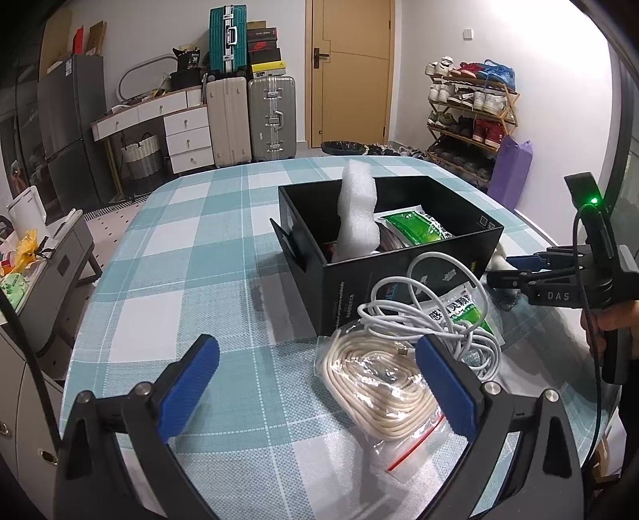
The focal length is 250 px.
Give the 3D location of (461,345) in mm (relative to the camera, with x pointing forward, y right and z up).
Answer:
(124, 86, -48)

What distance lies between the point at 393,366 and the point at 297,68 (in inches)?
96.12

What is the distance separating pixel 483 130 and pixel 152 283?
1704 mm

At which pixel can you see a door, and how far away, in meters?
[352,71], 1.828 meters

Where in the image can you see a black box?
(359, 283)

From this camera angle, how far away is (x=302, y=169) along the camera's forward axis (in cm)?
47.0

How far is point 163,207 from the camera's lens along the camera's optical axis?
352mm

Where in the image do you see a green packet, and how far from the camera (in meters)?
(415, 227), 0.226 meters

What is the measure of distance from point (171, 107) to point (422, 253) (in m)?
1.941

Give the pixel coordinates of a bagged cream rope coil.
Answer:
(379, 388)

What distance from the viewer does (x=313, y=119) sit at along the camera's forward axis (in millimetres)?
2089

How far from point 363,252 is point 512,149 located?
1421 mm

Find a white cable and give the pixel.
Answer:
[435,324]

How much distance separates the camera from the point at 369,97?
2.051 m

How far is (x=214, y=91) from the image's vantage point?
1295 millimetres

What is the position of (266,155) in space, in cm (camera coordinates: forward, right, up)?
(173.3, -40.4, 85.2)

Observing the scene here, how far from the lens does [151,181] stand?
1.532 metres

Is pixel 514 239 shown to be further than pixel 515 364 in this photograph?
Yes

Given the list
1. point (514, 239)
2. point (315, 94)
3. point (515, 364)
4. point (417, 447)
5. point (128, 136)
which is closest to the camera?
point (417, 447)

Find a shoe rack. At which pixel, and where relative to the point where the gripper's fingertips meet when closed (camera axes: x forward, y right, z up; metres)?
[467, 116], offset (1.133, 1.063, 1.101)

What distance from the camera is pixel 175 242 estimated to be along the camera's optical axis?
27.0 centimetres

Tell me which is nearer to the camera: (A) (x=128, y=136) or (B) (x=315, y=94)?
(A) (x=128, y=136)

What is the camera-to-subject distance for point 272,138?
1651mm
